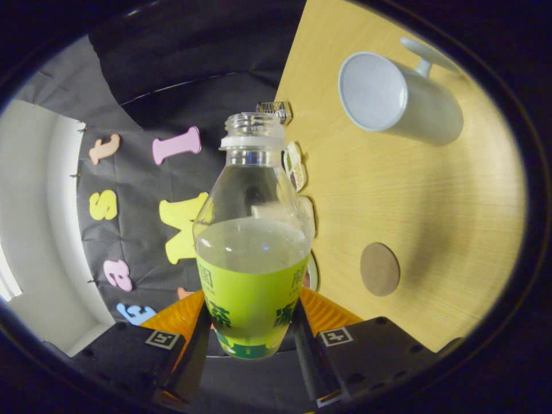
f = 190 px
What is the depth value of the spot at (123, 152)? Roughly 731 millimeters
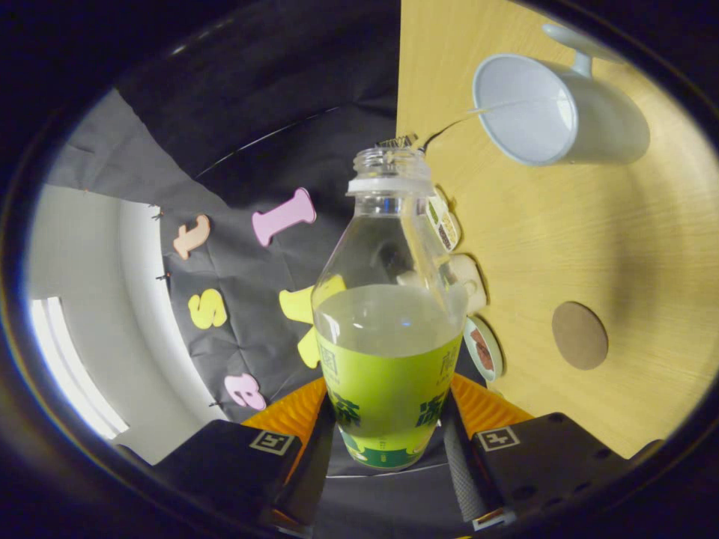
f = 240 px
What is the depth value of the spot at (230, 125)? Roughly 693 millimeters
